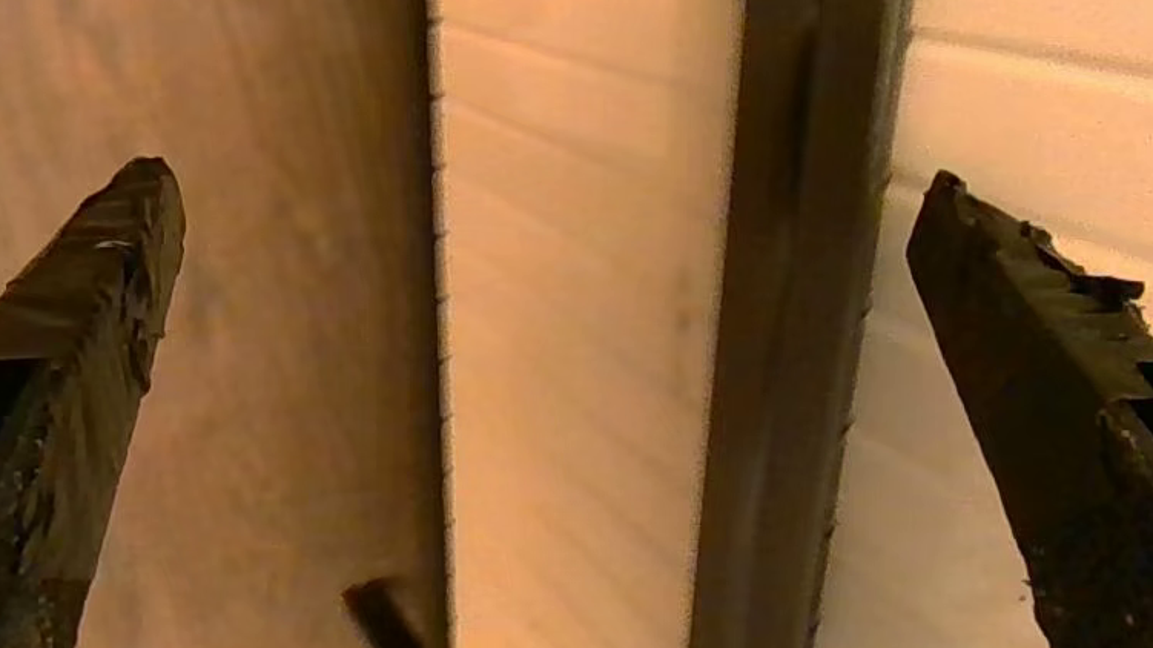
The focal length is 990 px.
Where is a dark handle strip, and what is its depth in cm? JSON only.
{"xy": [800, 243], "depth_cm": 15.4}
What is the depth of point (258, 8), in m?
0.38
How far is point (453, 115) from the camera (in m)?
0.28
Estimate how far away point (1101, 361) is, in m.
0.09
